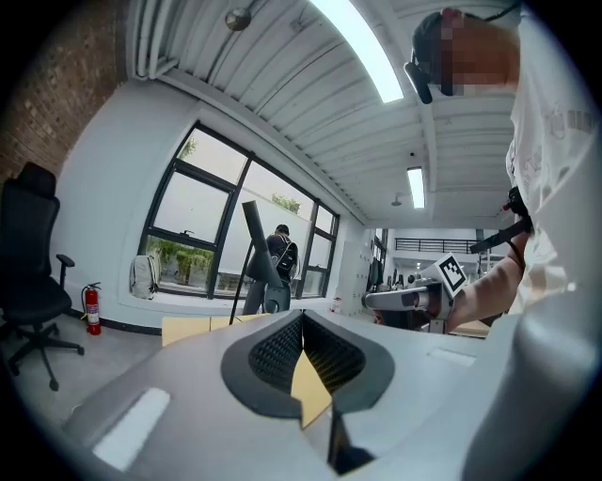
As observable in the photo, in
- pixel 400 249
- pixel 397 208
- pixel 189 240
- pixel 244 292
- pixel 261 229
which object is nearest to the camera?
pixel 261 229

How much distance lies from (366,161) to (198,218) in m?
2.62

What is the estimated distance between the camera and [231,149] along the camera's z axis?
1763mm

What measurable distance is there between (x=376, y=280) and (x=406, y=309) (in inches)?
187.20

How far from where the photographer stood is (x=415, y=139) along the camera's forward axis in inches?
52.53

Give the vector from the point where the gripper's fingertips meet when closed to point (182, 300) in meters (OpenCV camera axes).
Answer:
(-1.317, 0.616, 1.147)

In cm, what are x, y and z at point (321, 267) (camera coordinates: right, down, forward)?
(50.8, 64.3, 335.4)

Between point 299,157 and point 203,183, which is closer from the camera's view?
point 203,183

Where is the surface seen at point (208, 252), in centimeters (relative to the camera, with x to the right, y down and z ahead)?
(-118.6, 15.1, 165.4)

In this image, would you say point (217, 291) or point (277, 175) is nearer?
point (217, 291)

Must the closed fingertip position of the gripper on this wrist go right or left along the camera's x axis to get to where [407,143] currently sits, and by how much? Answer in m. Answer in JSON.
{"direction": "right", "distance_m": 1.471}

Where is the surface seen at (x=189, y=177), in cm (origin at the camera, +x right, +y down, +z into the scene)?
(-135.2, -78.1, 139.8)

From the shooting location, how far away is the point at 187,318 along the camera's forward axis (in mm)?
492

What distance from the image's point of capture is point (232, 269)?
186.8 centimetres

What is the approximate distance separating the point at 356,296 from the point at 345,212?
84.05 inches

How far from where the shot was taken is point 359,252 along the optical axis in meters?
3.14

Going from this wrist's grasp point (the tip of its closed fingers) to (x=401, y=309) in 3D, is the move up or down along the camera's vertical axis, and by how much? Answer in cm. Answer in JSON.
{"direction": "down", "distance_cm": 5.6}

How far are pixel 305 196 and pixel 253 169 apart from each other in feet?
4.07

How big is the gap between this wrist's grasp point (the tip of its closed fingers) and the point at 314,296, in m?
3.41

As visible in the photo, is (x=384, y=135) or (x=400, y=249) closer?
(x=384, y=135)

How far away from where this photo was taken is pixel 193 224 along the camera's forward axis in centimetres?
148.8

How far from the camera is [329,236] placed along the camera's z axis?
3514 mm

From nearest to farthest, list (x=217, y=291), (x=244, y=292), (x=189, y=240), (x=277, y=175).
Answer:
(x=189, y=240) < (x=217, y=291) < (x=244, y=292) < (x=277, y=175)

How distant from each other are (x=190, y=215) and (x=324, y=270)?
114.61 inches

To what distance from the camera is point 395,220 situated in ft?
12.50

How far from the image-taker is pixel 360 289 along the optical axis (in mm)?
3272

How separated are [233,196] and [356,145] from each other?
6.296 ft
